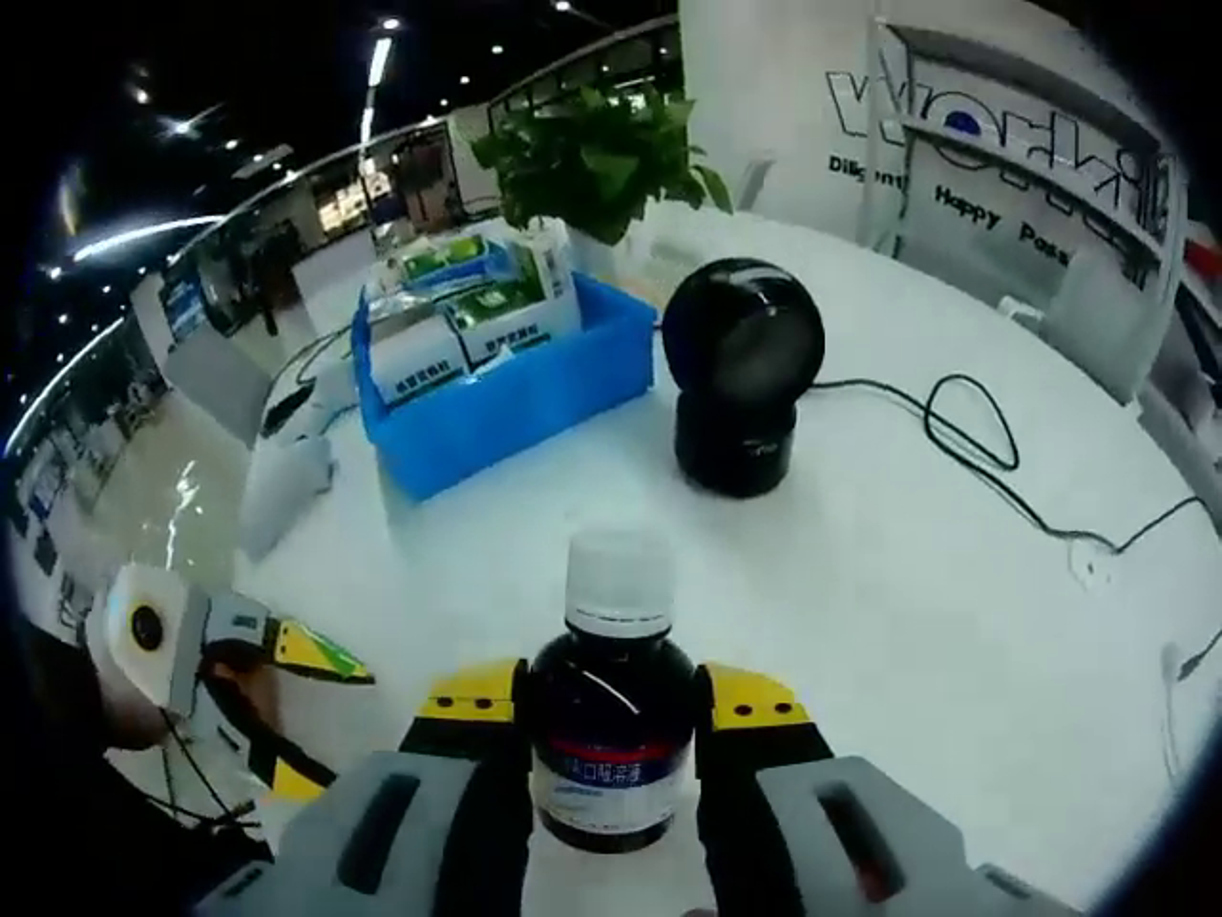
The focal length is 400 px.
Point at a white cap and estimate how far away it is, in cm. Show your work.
Location: (621, 572)
Opposite edges: (619, 528), (619, 637)
Size in the image = 637 - 528 = 109 px
Actual size: about 2.6 cm
Distance from the camera = focal length * actual size / size in the image = 400 * 2.6 / 109 = 9.5 cm
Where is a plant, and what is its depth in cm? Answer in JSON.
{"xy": [587, 161], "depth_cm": 37.1}
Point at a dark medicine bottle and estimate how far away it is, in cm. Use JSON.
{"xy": [608, 707], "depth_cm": 8.3}
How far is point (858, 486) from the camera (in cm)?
25.4
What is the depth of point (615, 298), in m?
0.309
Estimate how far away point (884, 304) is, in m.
0.477
